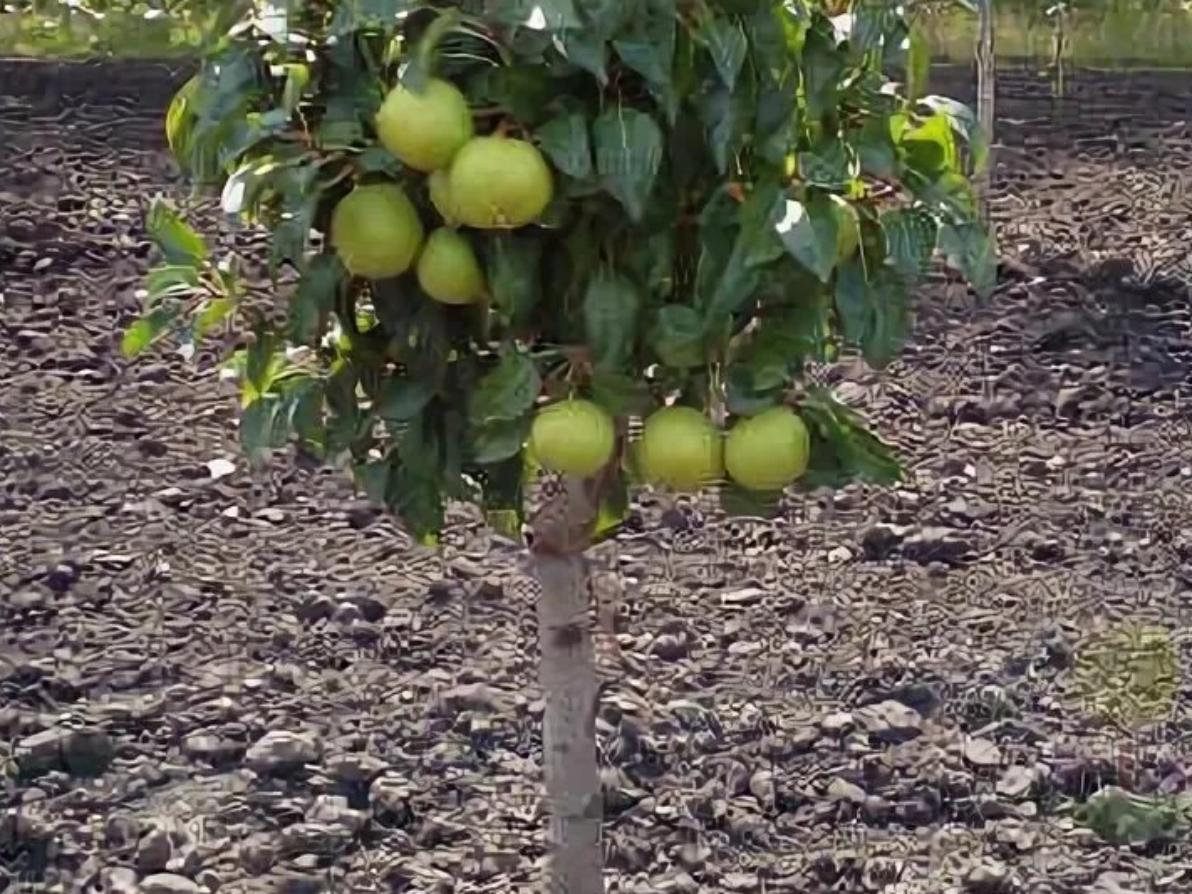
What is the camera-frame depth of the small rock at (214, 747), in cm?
325.6
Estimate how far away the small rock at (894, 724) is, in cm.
333.5
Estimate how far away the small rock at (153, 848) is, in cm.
294.1
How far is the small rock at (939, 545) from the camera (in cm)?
404.7
